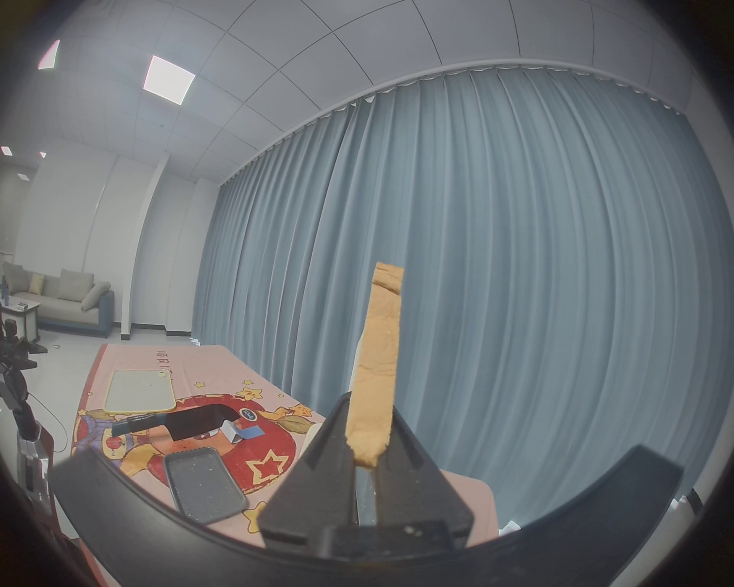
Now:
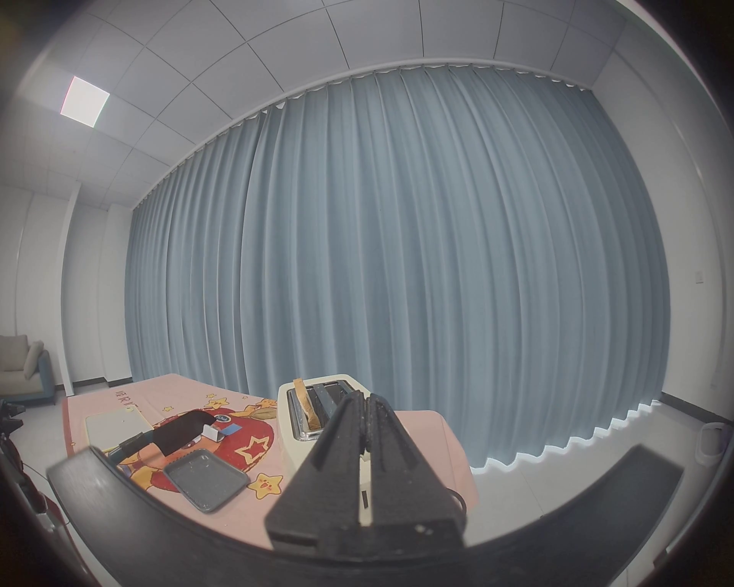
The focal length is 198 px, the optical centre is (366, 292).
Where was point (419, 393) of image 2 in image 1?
[467, 437]
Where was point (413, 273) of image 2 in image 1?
[497, 300]
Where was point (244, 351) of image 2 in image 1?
[297, 339]
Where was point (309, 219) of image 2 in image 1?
[389, 218]
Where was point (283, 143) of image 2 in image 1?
[370, 136]
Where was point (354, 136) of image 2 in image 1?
[447, 135]
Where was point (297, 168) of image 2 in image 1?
[383, 163]
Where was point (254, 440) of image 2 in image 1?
[270, 455]
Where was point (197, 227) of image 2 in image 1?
[276, 210]
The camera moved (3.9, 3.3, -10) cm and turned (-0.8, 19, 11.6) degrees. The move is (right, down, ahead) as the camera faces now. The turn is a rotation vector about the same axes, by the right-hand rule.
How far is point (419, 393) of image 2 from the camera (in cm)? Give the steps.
Match in image 1: (467, 437)
Lens distortion: too large to triangulate
Depth by eye ≈ 94.6 cm
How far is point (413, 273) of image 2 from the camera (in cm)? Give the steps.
Match in image 1: (497, 300)
Lens distortion: too large to triangulate
Depth by eye ≈ 98.1 cm
